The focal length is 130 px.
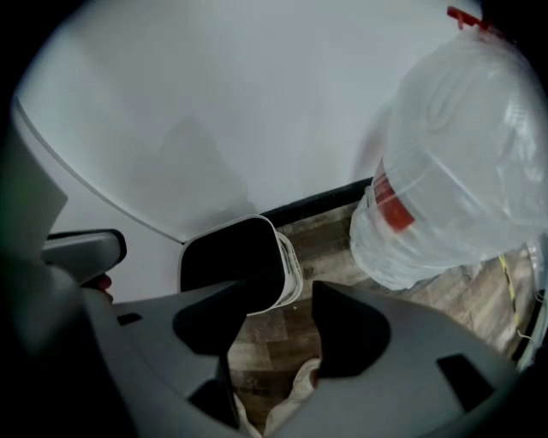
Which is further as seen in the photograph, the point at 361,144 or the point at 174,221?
the point at 174,221

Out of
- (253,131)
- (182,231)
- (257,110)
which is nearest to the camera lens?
(257,110)

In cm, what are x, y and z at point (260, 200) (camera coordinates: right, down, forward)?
(-3.9, -4.6, 33.2)

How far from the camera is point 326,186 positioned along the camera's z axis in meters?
0.330

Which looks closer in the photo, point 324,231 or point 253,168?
point 253,168

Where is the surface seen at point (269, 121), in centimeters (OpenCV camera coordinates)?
(-1.0, -15.4, 17.8)

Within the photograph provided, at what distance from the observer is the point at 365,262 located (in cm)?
27.5

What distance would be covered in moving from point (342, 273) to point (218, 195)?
0.393 m

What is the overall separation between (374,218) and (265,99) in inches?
10.78

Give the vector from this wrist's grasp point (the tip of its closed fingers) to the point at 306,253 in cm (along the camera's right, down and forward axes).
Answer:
(10.1, 5.6, 27.9)

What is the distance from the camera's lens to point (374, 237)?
0.725 ft

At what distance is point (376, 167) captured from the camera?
11.48 inches

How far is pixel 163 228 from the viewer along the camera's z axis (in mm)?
330

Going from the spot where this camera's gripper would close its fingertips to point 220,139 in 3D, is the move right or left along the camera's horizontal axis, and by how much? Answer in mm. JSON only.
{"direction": "left", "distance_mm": 85}

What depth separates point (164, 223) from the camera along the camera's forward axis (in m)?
0.313

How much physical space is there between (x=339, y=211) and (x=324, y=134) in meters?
0.269

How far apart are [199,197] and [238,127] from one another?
0.599 ft

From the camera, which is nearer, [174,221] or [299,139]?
[299,139]

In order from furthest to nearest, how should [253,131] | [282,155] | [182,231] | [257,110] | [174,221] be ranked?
[182,231] > [174,221] > [282,155] > [253,131] > [257,110]

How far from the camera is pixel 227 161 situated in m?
0.222

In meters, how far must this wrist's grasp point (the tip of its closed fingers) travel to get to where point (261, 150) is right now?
0.211

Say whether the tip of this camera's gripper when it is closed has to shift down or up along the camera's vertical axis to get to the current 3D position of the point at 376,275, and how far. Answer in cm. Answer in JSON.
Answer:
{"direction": "down", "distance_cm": 8.4}

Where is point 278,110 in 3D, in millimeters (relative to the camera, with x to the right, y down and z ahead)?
(4, -166, 165)

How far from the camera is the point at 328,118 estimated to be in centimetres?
18.2

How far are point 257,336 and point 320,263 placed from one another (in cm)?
30.3

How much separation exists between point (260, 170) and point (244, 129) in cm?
8.9

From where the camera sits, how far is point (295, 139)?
0.695 ft
